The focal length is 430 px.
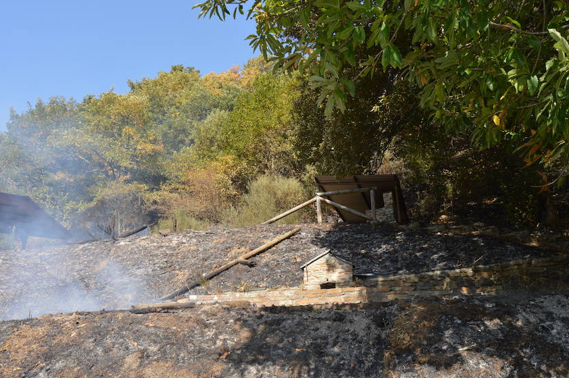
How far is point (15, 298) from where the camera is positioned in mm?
9380

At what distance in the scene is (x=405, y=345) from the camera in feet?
15.1

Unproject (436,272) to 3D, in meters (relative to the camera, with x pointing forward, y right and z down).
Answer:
(8.42, 2.97, 1.63)

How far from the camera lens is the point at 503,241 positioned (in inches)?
382

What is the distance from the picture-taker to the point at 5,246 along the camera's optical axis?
17.7 m

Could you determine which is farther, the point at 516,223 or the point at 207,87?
the point at 207,87

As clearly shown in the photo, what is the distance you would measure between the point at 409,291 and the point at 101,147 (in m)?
21.7

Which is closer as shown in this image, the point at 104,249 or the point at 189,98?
the point at 104,249

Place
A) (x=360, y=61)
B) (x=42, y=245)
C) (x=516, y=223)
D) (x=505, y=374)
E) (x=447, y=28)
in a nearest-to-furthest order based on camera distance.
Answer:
(x=447, y=28) < (x=505, y=374) < (x=360, y=61) < (x=516, y=223) < (x=42, y=245)

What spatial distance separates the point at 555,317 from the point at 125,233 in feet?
38.6

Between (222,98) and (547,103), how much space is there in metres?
32.1

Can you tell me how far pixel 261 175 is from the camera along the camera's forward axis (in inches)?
797

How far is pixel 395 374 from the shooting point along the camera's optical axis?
4257 millimetres

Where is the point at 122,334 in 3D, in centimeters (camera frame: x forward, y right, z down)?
(510, -189, 170)

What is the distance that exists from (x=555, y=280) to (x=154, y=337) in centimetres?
744

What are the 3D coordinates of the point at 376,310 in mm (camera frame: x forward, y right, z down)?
(5424, 1147, 1527)

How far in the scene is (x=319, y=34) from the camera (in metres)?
4.70

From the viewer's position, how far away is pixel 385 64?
3.57 meters

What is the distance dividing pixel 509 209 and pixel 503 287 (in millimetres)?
3302

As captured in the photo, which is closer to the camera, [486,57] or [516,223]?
[486,57]

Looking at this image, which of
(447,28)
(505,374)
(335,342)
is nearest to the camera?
(447,28)

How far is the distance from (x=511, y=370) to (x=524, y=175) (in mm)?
7243

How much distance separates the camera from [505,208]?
11.3m
